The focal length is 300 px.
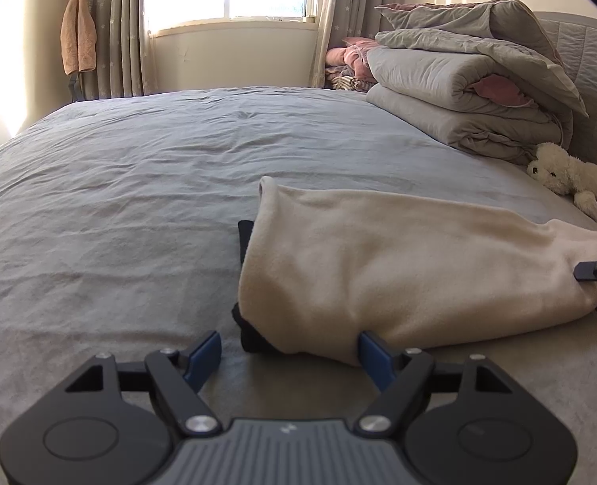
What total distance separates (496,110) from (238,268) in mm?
711

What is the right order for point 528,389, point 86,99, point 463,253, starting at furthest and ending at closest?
point 86,99 → point 463,253 → point 528,389

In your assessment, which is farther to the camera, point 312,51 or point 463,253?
point 312,51

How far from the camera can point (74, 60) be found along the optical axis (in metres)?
1.390

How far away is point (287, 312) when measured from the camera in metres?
0.136

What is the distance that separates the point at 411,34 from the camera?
0.730 m

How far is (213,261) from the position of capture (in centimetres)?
20.7

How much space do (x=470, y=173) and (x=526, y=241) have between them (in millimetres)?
238

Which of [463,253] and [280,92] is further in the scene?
[280,92]

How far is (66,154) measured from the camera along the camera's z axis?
447 millimetres

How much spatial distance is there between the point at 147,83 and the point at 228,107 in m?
1.737

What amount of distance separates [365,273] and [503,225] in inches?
7.45

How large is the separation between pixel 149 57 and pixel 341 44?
146.6 cm

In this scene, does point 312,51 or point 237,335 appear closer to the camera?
point 237,335

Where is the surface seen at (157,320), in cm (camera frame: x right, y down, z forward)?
(-8.3, 4.5, 15.8)

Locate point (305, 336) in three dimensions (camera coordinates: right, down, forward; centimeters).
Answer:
(0.3, 4.4, 13.6)

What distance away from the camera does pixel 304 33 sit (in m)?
1.906

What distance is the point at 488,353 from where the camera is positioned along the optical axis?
151 mm

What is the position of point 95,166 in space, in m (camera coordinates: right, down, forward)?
(-0.311, -0.125, 0.372)

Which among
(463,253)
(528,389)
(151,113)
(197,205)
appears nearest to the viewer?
(528,389)

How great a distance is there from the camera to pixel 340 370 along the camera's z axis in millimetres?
142

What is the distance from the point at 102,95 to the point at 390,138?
7.832ft

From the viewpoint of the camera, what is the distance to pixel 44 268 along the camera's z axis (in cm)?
18.2
